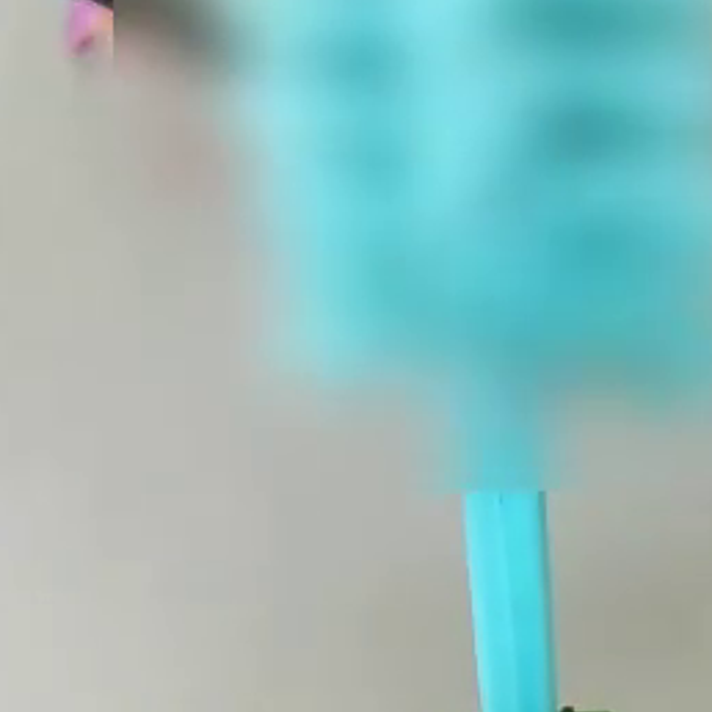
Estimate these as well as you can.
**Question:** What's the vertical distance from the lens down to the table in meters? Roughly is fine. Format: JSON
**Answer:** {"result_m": 0.37}

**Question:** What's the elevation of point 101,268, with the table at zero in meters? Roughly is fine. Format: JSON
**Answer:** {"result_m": 0.00}

